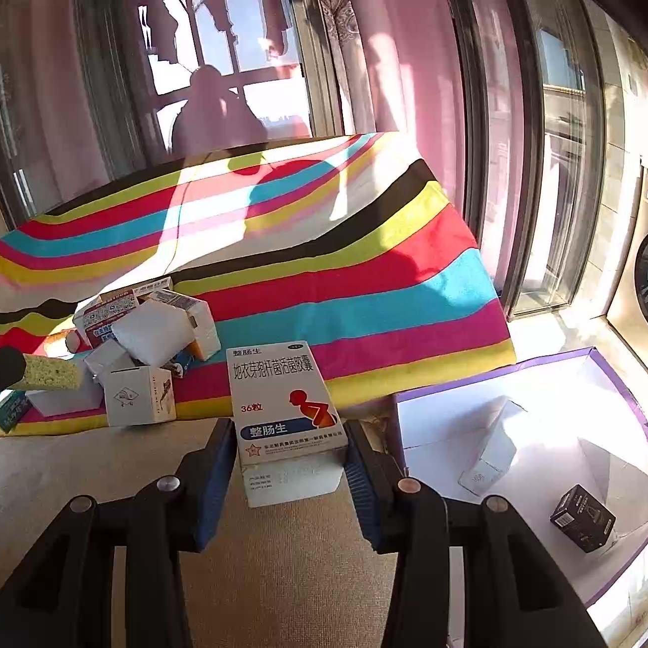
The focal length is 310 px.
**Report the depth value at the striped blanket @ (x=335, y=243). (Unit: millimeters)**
399

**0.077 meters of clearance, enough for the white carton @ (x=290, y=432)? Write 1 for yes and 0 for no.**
1

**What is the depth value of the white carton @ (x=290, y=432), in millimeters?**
108

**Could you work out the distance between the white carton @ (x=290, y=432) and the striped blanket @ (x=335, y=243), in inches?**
13.5

